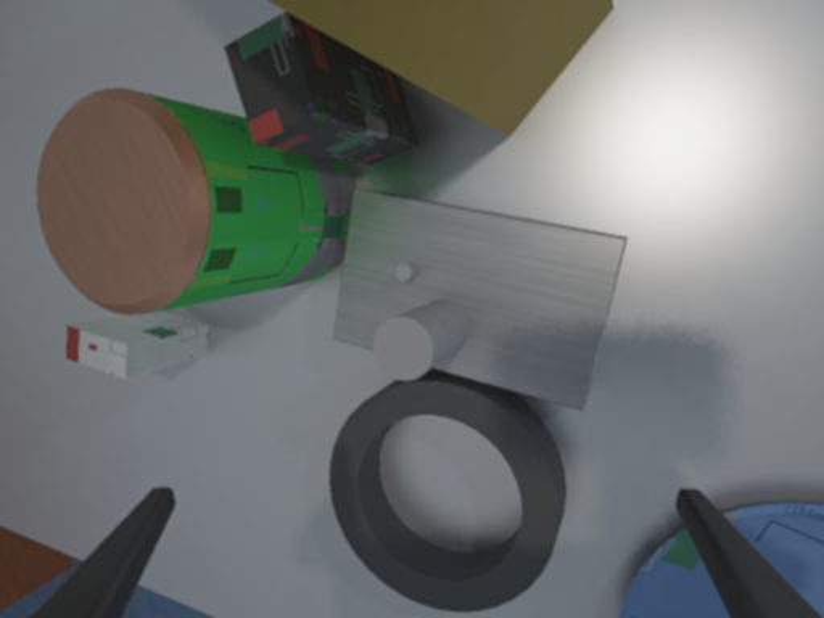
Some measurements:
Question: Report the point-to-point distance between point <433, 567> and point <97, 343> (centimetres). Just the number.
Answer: 18.8

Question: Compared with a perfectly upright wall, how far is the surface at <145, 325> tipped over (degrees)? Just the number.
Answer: 0

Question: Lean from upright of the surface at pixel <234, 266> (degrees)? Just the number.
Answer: 0

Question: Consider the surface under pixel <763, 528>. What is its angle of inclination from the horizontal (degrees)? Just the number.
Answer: 15

